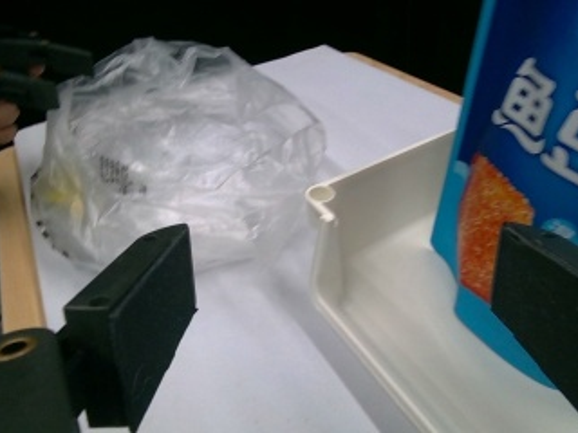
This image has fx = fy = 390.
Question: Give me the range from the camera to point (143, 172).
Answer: 421 millimetres

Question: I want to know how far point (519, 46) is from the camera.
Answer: 193 millimetres

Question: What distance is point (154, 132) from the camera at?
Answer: 466 millimetres

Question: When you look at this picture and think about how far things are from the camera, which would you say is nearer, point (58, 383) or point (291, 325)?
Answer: point (58, 383)

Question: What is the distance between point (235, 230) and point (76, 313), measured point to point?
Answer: 207 millimetres

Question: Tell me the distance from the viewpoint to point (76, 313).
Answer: 64 millimetres

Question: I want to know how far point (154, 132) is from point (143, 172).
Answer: 69 millimetres

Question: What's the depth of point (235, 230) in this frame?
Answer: 271 millimetres

